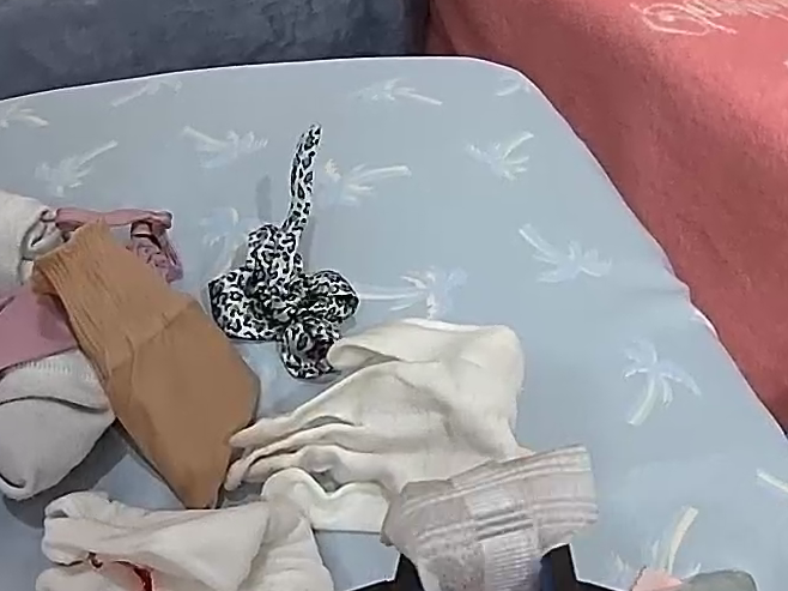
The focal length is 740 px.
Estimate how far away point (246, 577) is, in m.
0.23
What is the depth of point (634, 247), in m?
0.40
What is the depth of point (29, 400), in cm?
22.2
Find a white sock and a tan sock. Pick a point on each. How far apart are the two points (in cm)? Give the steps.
White sock: at (425, 396), depth ≈ 24.7 cm
Tan sock: at (179, 385), depth ≈ 24.7 cm
Difference in the image plane ≈ 9.0 cm
Depth difference = 24.7 - 24.7 = 0.0 cm
Distance = sqrt(difference in the image plane^2 + depth difference^2) = sqrt(9.0^2 + 0.0^2) = 9.0 cm
